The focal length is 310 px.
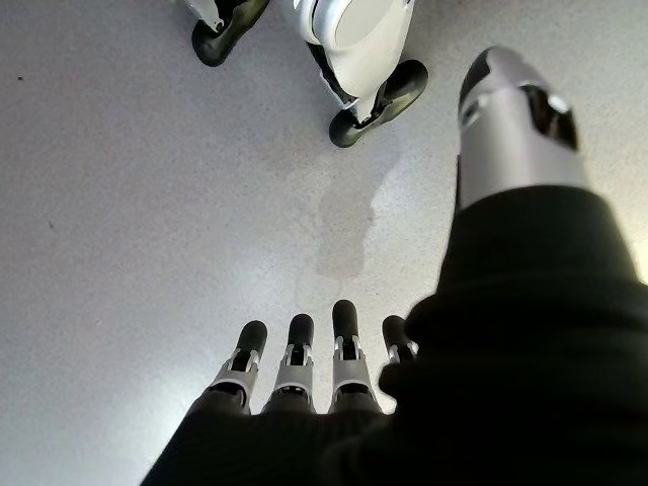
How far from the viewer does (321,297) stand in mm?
615

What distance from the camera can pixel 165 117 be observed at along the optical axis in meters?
0.620

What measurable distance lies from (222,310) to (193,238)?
0.159 metres

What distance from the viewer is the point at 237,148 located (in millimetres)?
607

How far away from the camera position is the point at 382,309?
1.973 ft

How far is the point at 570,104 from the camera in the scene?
52.7cm

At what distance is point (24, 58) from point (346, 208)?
74.2cm

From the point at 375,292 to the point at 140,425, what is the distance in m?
0.615

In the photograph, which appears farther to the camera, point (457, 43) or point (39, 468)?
point (39, 468)

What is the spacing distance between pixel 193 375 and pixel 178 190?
394mm

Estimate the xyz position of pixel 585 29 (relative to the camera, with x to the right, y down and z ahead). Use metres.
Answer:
(0.440, -0.360, 0.512)

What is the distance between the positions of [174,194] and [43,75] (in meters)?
0.375

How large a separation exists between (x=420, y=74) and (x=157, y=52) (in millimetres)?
497

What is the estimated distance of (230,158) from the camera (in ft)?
2.006

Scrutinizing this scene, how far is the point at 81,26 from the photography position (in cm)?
62.0

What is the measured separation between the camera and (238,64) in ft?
1.919

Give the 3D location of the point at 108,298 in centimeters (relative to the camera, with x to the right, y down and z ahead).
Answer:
(-46.0, 11.2, 68.2)

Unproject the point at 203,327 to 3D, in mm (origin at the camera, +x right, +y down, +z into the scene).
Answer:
(-248, 170, 660)

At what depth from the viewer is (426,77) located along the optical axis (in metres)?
0.536
